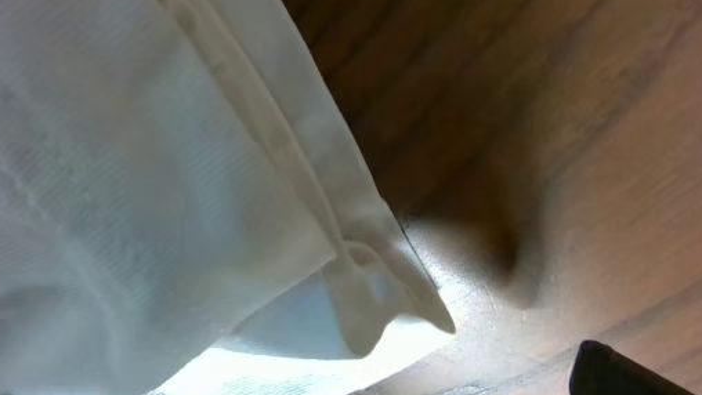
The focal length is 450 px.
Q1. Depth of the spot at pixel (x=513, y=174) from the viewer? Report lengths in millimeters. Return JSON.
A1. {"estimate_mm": 90}

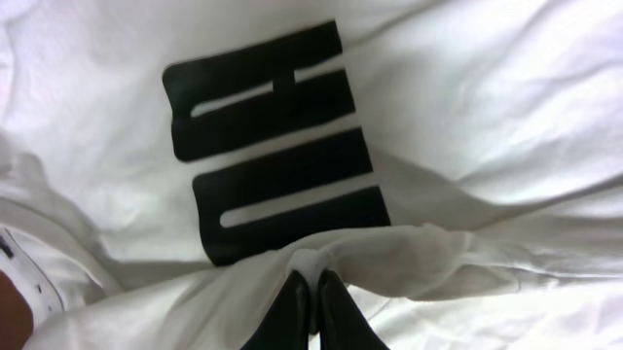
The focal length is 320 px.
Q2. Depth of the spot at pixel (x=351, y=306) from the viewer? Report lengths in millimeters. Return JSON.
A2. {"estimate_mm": 71}

